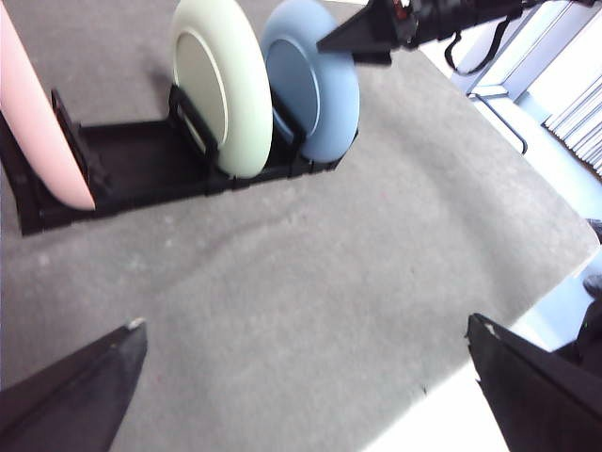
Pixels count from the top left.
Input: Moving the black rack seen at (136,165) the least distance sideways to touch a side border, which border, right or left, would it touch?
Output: Left
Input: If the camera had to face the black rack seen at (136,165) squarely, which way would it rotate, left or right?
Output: Left
